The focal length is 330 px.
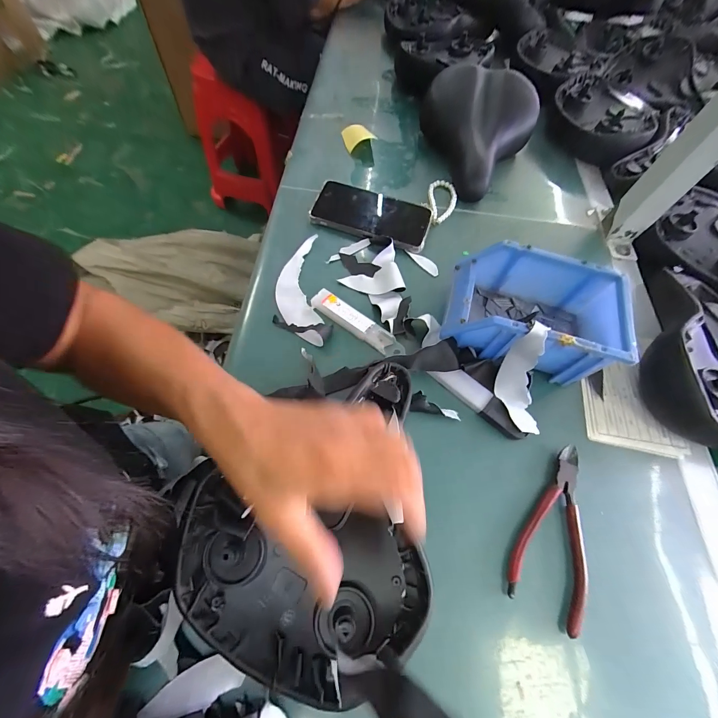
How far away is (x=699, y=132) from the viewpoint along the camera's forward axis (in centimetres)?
37.4

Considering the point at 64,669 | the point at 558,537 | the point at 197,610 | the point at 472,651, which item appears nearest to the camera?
the point at 64,669

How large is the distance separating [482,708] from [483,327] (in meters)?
0.307

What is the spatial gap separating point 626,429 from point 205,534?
42.8cm

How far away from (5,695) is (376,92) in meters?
0.930

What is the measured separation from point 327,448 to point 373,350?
19.8 centimetres

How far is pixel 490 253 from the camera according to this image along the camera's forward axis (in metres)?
0.386

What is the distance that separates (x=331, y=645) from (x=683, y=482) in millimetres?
380

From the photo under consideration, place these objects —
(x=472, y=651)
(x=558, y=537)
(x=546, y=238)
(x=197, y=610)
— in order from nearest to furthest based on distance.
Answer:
(x=197, y=610) < (x=472, y=651) < (x=558, y=537) < (x=546, y=238)

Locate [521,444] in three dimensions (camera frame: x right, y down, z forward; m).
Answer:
(0.168, 0.088, 0.337)

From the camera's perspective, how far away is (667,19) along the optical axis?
0.884 m

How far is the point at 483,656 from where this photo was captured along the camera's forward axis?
26.3 cm

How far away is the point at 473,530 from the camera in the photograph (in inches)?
12.23

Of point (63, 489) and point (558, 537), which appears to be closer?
point (63, 489)

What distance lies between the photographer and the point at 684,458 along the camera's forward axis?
1.149 feet

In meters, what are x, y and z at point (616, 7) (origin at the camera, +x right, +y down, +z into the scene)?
(0.685, -0.935, 0.870)

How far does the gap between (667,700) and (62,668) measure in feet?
1.370

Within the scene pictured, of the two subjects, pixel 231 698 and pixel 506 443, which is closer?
pixel 231 698

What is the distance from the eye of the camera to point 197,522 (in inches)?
9.33

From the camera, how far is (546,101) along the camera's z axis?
62.7 cm

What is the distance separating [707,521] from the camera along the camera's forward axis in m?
0.324

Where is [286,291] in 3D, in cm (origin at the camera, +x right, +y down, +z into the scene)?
(-9.0, -8.4, 40.6)
